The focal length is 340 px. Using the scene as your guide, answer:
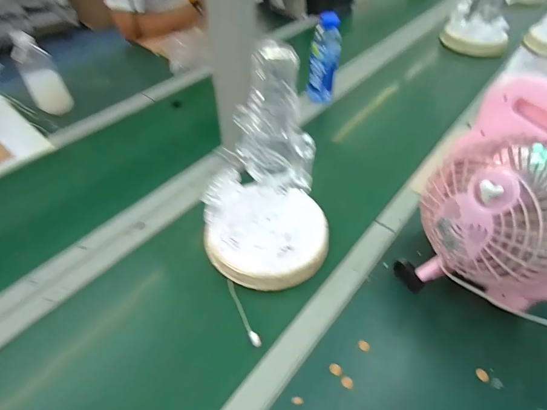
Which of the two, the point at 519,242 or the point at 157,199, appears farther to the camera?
the point at 157,199

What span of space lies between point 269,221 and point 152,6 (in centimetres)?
94.7

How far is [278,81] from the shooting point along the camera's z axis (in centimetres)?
40.8

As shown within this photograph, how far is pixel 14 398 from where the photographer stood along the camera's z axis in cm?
52.1

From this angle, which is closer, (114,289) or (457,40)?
(114,289)

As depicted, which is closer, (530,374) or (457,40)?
(530,374)

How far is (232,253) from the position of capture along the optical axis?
1.776 feet

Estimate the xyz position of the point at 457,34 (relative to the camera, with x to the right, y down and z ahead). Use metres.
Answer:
(0.660, -0.610, 1.224)

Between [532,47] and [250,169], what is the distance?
1268mm

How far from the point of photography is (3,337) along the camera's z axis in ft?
1.629

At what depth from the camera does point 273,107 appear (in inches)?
16.61

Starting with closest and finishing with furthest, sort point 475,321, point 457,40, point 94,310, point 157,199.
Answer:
point 475,321, point 94,310, point 157,199, point 457,40

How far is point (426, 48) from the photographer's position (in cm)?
136.5

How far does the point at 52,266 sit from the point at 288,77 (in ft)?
1.625

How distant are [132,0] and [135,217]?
816 millimetres

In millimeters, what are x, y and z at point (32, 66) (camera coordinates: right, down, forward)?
(-559, -321, 794)

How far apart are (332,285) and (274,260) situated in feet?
0.340

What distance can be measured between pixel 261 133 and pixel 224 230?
0.176m

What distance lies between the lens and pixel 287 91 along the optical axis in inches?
16.31

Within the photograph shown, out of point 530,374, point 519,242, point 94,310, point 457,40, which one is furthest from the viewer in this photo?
point 457,40

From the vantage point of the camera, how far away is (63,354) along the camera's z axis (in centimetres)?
56.9

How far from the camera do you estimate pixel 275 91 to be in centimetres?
41.2

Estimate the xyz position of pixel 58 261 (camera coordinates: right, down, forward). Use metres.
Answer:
(-0.367, 0.097, 0.583)
